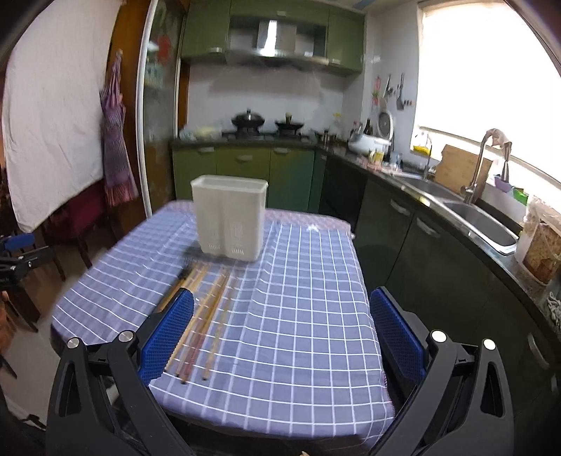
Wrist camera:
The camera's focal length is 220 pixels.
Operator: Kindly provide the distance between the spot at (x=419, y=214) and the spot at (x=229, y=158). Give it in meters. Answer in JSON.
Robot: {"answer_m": 1.53}
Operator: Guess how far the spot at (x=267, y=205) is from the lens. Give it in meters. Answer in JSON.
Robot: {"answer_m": 2.05}
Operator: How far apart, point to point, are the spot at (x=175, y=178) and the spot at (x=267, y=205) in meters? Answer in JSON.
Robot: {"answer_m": 0.91}
